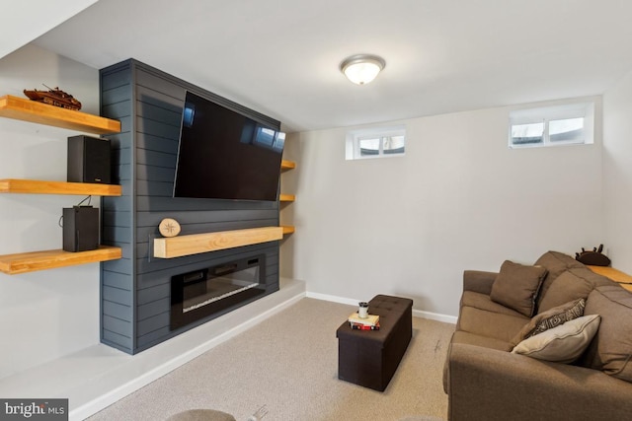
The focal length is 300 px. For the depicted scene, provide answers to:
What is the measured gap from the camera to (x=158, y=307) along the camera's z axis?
259cm

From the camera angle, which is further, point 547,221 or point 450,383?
point 547,221

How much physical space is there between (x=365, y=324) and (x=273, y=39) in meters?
2.21

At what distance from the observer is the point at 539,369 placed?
4.55 ft

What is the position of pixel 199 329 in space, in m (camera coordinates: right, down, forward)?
(-1.10, 1.13, 2.85)

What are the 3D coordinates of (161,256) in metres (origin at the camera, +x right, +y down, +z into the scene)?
(-1.27, 0.38, 2.47)

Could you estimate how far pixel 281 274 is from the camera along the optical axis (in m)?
4.86

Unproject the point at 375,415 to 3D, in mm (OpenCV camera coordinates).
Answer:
(401, 1379, 2023)

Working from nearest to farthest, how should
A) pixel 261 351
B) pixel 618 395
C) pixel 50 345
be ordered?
pixel 618 395
pixel 50 345
pixel 261 351

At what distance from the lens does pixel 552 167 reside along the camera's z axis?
10.4 ft

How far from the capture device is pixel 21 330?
6.95ft

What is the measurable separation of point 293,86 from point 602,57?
7.98 ft

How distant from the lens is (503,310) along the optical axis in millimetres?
2619

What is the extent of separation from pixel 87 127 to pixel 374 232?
3.25 m

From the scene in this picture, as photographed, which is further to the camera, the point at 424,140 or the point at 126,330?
the point at 424,140

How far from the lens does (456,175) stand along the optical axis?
3596mm

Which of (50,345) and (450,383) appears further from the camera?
(50,345)

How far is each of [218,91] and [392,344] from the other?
284 cm

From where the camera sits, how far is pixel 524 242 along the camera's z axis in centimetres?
329

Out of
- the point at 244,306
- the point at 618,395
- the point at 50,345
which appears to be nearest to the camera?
the point at 618,395

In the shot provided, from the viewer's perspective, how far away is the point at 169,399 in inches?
85.0

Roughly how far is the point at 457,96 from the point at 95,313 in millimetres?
3905

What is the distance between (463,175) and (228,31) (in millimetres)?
2916
